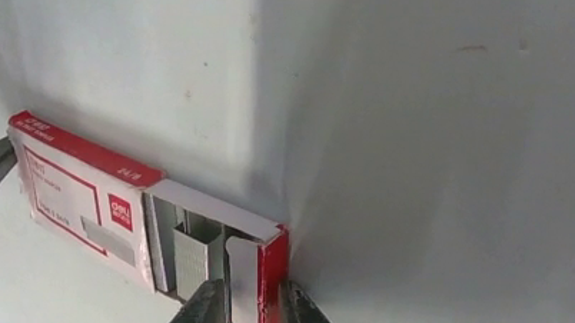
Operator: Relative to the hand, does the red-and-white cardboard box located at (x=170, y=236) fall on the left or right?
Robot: Left
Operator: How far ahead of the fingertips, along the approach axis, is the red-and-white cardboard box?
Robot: 0.011 meters
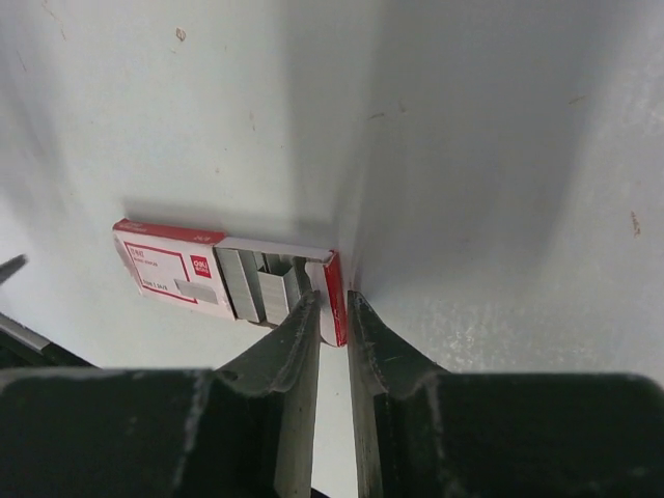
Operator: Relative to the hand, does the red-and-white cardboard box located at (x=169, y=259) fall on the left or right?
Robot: Left
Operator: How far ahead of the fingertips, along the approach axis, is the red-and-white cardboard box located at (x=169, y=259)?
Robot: 0.029 meters
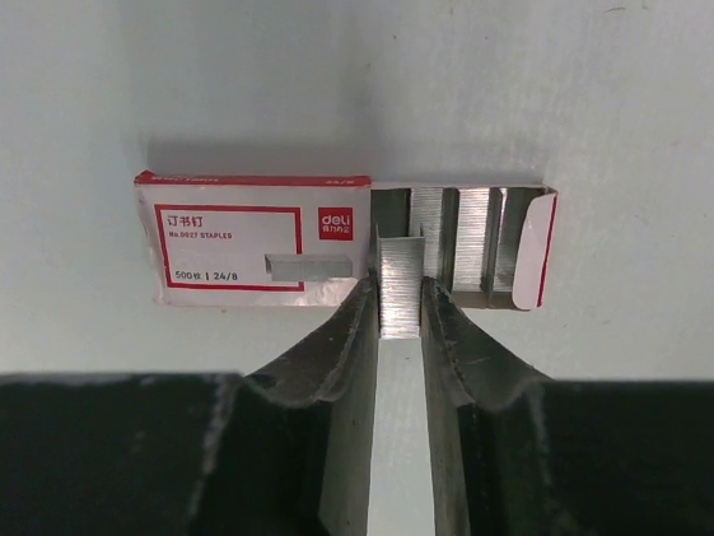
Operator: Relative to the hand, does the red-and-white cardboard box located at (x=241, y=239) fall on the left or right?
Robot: Left
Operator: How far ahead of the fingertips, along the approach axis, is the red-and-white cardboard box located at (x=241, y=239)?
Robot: 0.008 meters
